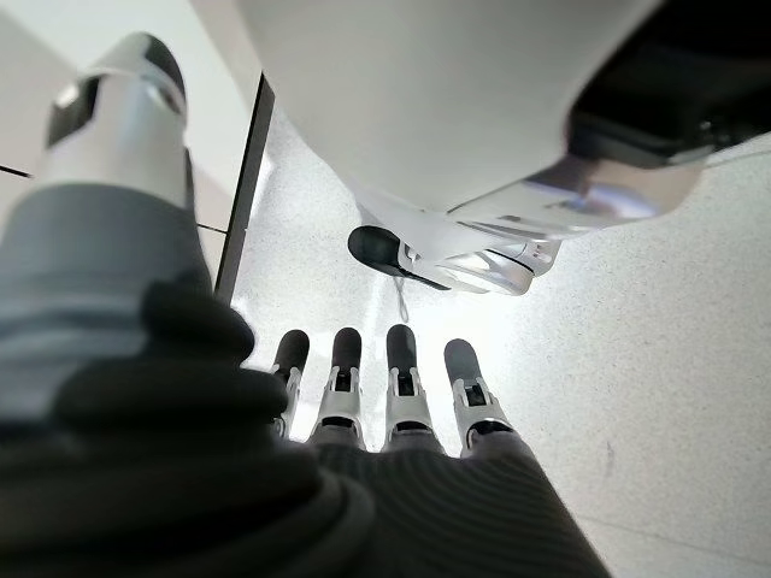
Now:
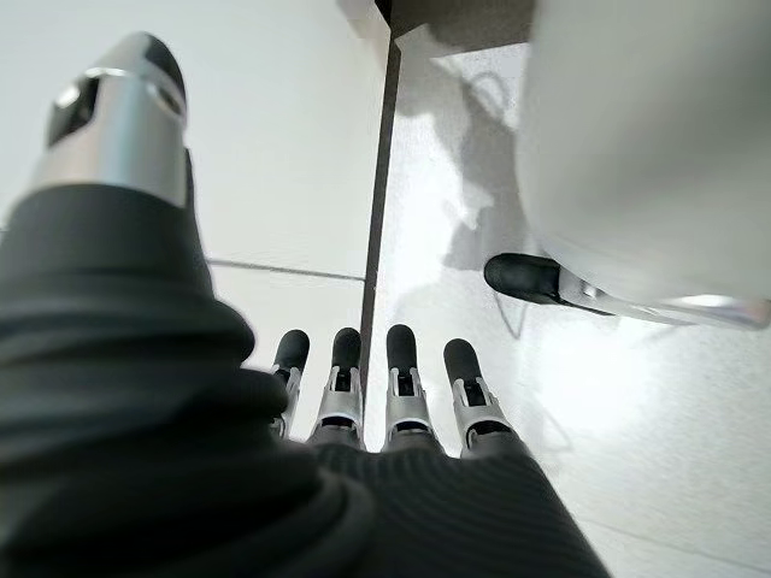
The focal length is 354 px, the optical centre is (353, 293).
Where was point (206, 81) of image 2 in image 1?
out of view
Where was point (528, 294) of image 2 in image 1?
[380, 265]
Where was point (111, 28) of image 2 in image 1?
out of view
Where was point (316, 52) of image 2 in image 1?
out of view
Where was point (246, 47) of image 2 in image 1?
out of view
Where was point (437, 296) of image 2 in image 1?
[299, 257]
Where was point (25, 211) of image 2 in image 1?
on the gripper
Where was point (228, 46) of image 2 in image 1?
out of view
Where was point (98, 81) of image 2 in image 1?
on the gripper
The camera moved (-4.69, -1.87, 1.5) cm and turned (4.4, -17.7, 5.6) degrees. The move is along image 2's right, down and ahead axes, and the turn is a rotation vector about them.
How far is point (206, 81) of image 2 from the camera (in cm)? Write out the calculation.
Match in image 1: out of view, so can't triangulate
Depth ≈ 29.6 cm
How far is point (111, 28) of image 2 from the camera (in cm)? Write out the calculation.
Match in image 1: out of view, so can't triangulate
Depth ≈ 23.2 cm
